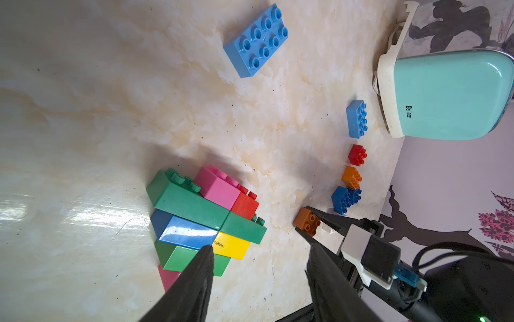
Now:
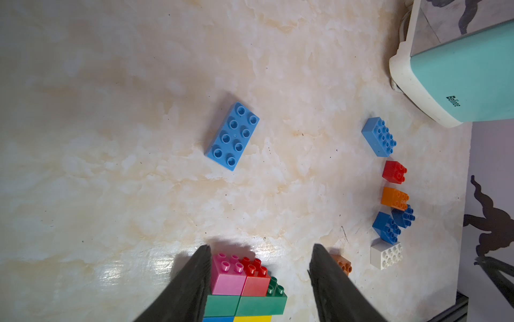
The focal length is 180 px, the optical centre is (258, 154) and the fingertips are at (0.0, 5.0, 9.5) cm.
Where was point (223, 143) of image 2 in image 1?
[253, 38]
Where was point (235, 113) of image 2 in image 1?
[270, 14]
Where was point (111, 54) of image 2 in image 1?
out of view
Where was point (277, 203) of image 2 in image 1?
[273, 139]
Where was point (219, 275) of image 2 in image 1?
[216, 179]
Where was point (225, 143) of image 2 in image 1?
[255, 39]
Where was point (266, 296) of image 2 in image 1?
[250, 220]
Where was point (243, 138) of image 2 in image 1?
[271, 46]
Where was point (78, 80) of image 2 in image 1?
out of view
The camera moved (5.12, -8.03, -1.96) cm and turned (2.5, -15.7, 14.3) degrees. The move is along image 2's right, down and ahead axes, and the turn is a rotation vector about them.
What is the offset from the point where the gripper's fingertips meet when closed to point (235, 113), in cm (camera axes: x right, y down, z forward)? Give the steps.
Match in image 1: (270, 14)
Lens distortion: small
Without the rotation = (270, 14) rotated by (-2.5, 15.7, -14.3) degrees = (285, 18)
Parallax in y = 18 - 113 = -95 px
Pixels from centre = 18 - 154 = -136 px
Depth = (focal length · move down - pixels from centre · move ahead) / parallax = (180 · (-8.03) - (-136) · (-1.96)) / (-95) = (-1445.4 - 266.56) / (-95) = -1711.96 / (-95) = 18.0 cm
Right of the camera ≈ -2.3 cm
Down from the camera ≈ -3.9 cm
Offset = (right, down, depth) - fingertips = (-2.3, -3.9, 18.0) - (0.0, 5.0, 9.5) = (-2.3, -8.9, 8.5) cm
Between the fingers? no
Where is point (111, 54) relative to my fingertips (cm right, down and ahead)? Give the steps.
Match in image 1: out of view, so can't triangulate
Depth by eye ≈ 15.5 cm
Right of the camera ≈ -12.7 cm
Down from the camera ≈ -8.1 cm
Offset = (right, down, depth) - fingertips = (-12.7, -8.1, 15.5) - (0.0, 5.0, 9.5) = (-12.7, -13.1, 6.0) cm
Between the fingers? no
